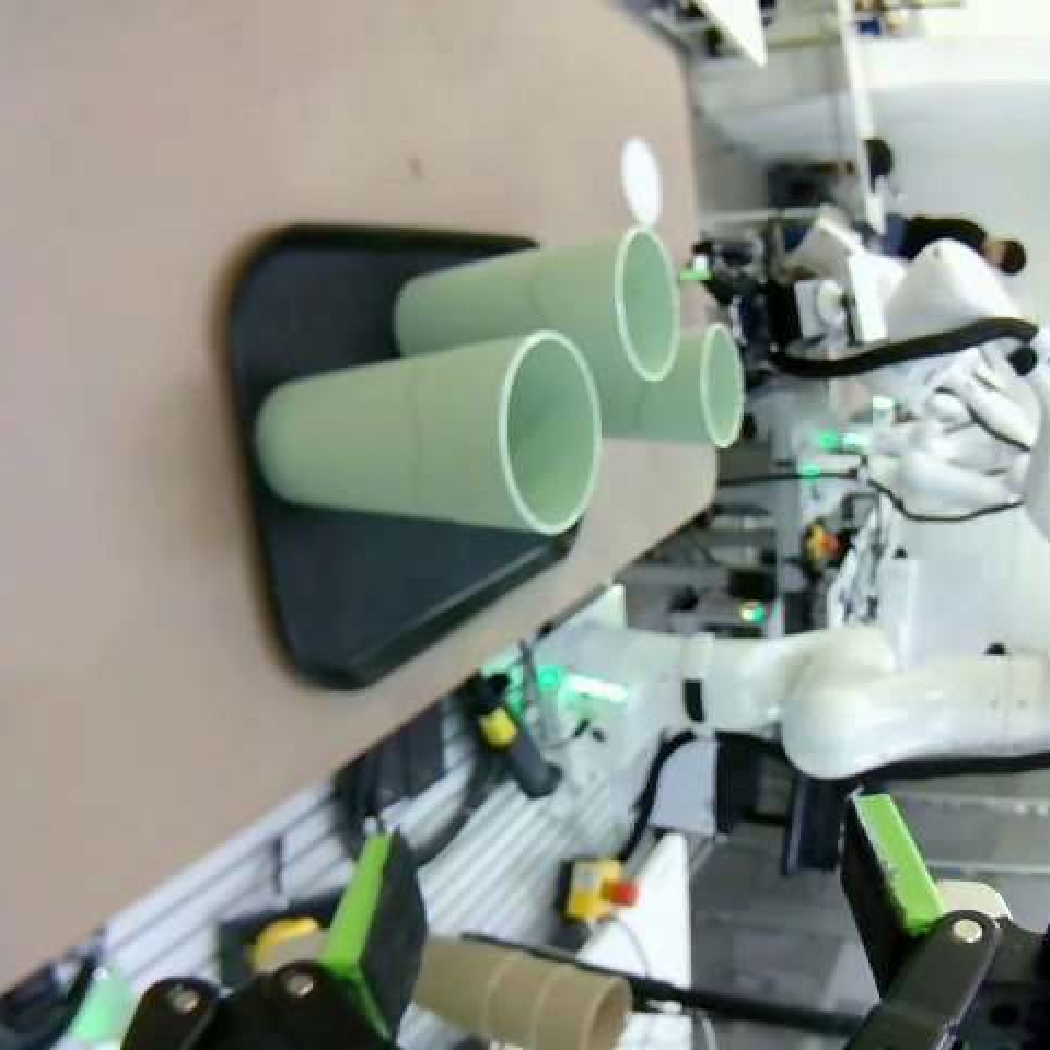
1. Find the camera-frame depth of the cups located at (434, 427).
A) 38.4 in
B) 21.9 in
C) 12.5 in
C) 12.5 in
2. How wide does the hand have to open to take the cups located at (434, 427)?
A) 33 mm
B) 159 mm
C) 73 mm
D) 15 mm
C) 73 mm
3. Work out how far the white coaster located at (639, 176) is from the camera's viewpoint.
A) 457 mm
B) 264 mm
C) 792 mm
C) 792 mm
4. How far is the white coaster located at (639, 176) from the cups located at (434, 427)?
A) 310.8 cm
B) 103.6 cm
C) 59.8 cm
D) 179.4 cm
C) 59.8 cm
